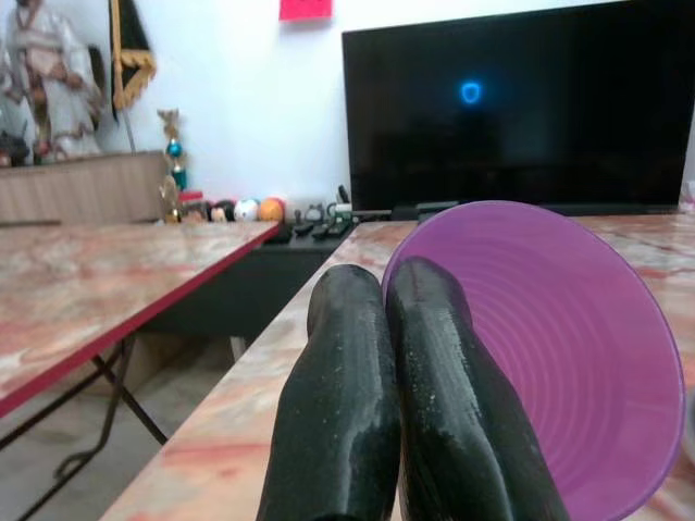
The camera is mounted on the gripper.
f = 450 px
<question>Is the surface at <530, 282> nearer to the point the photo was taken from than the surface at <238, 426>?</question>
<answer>Yes.</answer>
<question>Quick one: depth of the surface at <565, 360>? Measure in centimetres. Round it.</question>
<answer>13</answer>
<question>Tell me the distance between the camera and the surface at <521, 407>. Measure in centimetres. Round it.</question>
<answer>6</answer>
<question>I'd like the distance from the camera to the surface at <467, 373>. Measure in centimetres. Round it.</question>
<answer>6</answer>
